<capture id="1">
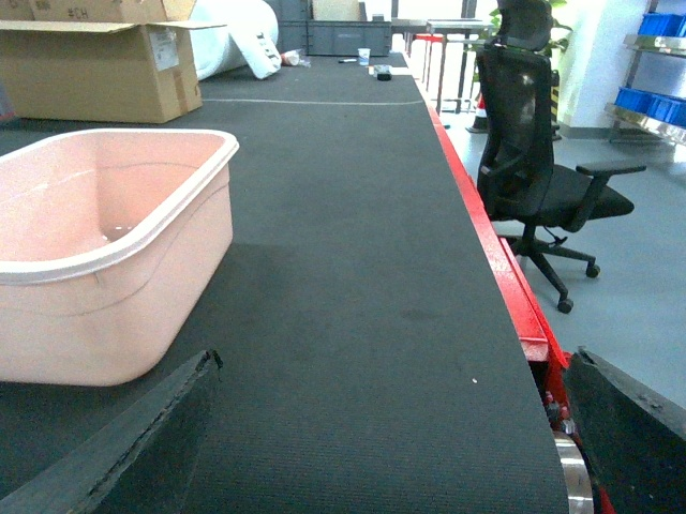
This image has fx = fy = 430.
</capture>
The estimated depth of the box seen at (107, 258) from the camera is 277 millimetres.
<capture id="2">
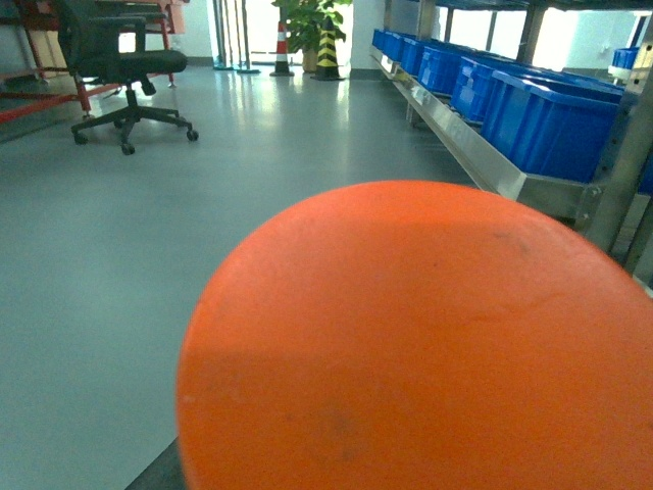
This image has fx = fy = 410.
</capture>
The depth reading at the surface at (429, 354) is 69 millimetres.
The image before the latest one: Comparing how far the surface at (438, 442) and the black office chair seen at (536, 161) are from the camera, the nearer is the surface at (438, 442).
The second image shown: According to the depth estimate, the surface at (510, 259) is 85 millimetres from the camera.
